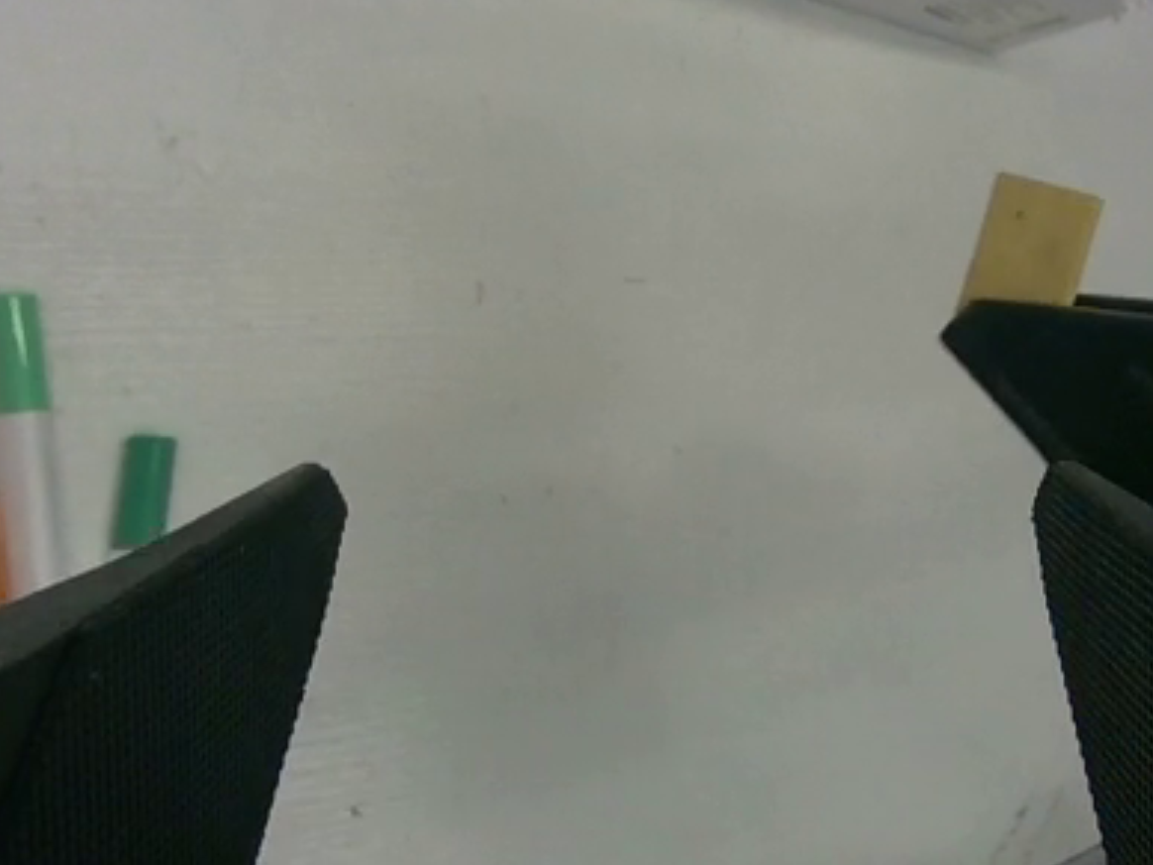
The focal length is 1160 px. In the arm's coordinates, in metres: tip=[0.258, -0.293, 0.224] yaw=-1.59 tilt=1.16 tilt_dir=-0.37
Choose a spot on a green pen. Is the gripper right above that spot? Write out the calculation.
Green pen: at (141, 509)
Where the gripper would land: (190, 569)
Error right in the picture ≈ -0.015 m
Error up in the picture ≈ 0.015 m
Picture right, in the arm's axes = (cos(yaw), sin(yaw)) = (cos(-1.59), sin(-1.59)) = (-0.019, -1.000)
Picture up, in the arm's axes = (-sin(yaw), cos(yaw)) = (1.000, -0.019)
Move = error right · picture right + error up · picture up = -0.015 · (-0.019, -1.000) + 0.015 · (1.000, -0.019) = (0.015, 0.015) m
Target = tip + move = (0.258, -0.293) + (0.015, 0.015) = (0.273, -0.278) m
Distance to move = √(0.015² + 0.015²) = 0.021 m
Lined up (within 0.02 m)? 0.021 ≥ 0.02, so no
